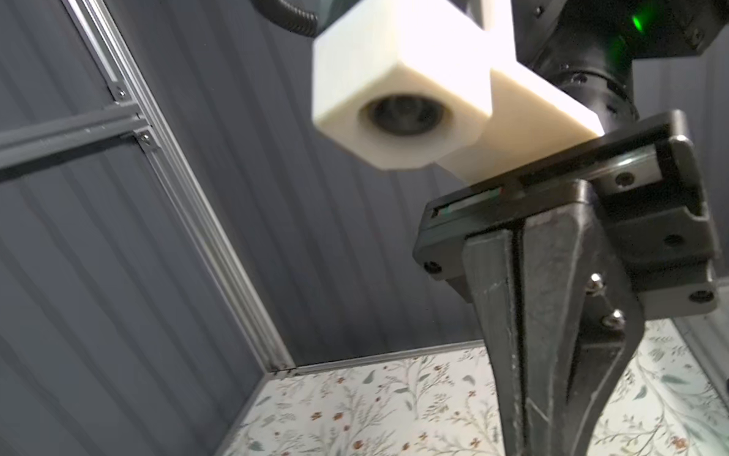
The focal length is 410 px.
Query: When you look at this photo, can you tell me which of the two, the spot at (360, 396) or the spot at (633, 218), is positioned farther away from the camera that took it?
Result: The spot at (360, 396)
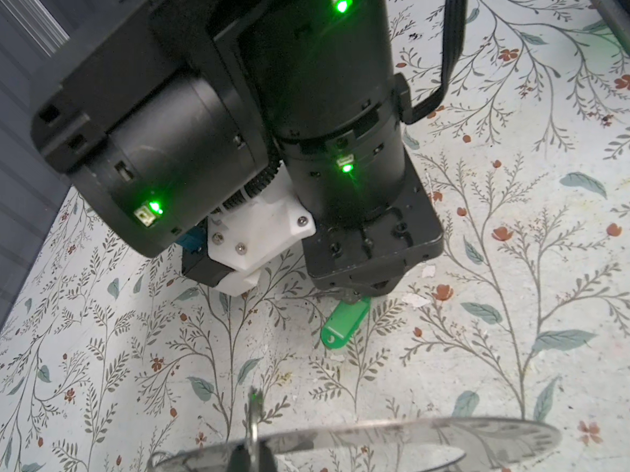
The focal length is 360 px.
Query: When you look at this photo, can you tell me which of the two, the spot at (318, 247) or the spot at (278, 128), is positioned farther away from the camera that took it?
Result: The spot at (318, 247)
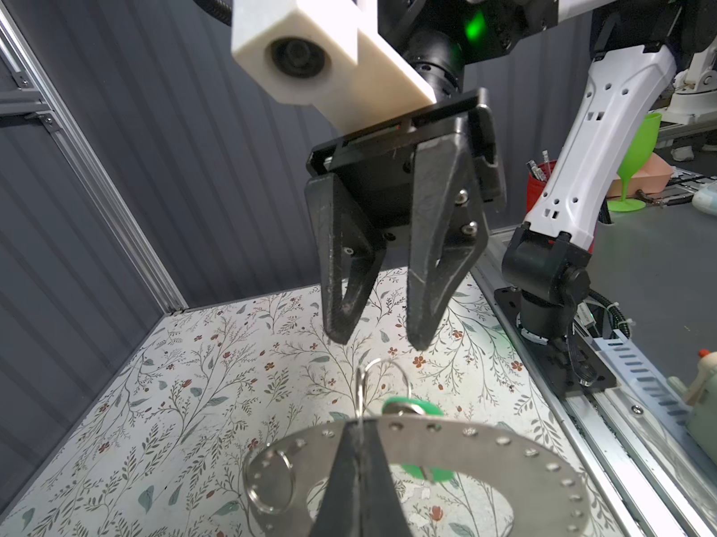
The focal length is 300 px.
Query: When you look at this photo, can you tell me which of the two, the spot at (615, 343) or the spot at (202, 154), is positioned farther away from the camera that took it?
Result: The spot at (202, 154)
